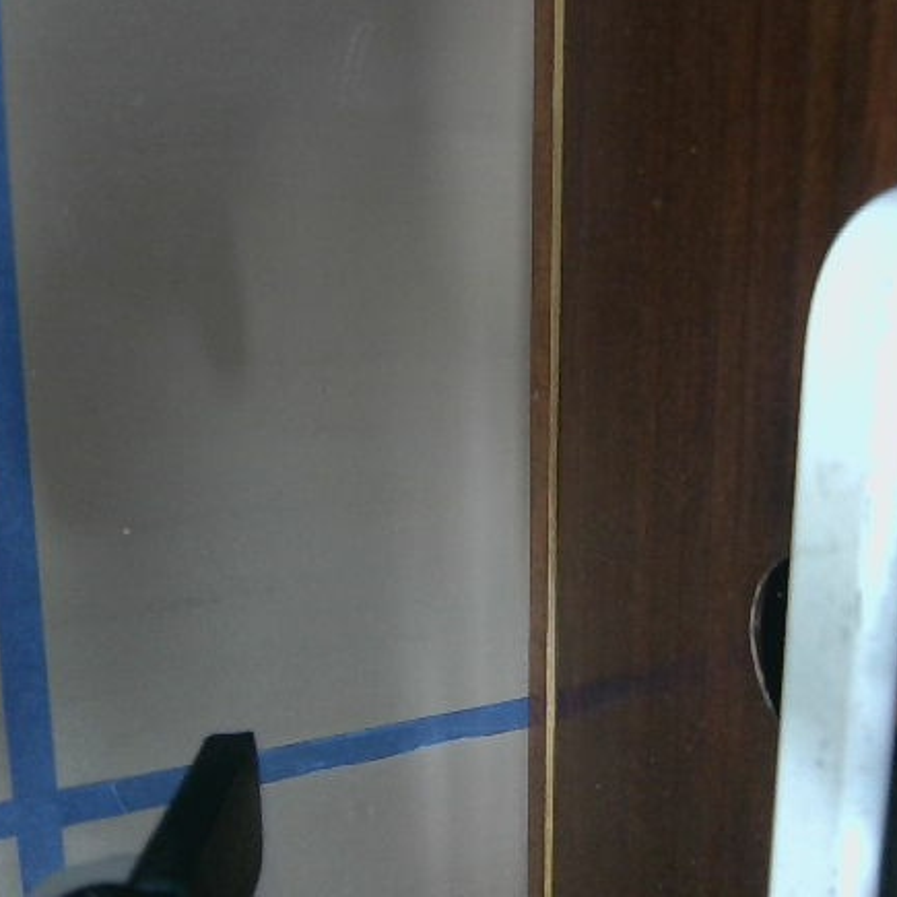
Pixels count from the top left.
I need to center on the pale metal handle @ 891,262. Shift left or right?
A) right B) left
A) right
how much up/down does the arm need to go, in the gripper frame, to face the pale metal handle @ 891,262 straight on
A) down 79 mm B) up 79 mm
B) up 79 mm
